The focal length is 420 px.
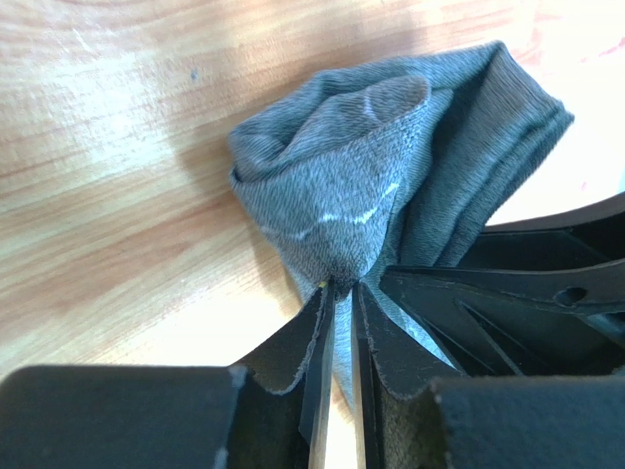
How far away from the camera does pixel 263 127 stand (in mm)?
139

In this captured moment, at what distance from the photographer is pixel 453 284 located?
0.510ft

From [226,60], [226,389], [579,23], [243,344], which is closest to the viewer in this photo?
[226,389]

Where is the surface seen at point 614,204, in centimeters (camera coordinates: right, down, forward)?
(11.4, -1.2, 15.0)

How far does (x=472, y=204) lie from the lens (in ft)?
0.492

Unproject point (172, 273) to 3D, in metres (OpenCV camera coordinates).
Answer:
(-0.047, 0.013, 0.145)

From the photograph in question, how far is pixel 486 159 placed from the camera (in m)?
0.140

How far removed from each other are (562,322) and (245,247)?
115mm

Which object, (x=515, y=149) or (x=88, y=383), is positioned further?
(x=515, y=149)

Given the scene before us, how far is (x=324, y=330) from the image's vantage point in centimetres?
10.1

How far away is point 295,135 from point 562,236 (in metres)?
0.110

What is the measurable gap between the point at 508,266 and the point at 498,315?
0.107 feet

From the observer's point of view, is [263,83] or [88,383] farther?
[263,83]

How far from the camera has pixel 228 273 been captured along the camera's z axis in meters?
0.161

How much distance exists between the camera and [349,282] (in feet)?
0.463

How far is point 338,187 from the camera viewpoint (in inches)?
4.95

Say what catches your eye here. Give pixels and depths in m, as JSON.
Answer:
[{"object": "napkin", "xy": [362, 186], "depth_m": 0.126}]

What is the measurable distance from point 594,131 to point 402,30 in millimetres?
329
